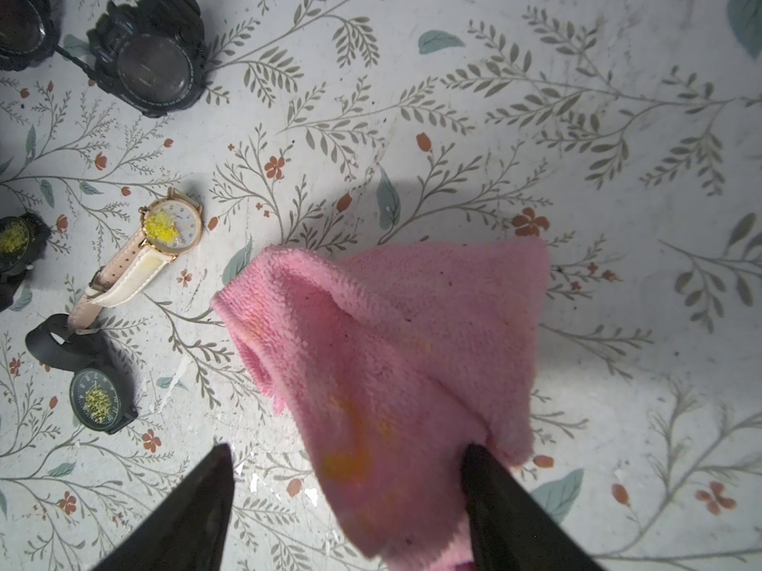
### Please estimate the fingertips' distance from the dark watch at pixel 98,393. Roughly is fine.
20 centimeters.

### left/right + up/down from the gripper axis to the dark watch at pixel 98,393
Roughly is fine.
Left: 16 centimeters and down: 6 centimeters.

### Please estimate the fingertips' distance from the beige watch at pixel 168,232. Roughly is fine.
16 centimeters.

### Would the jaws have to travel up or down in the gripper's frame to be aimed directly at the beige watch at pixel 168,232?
Up.

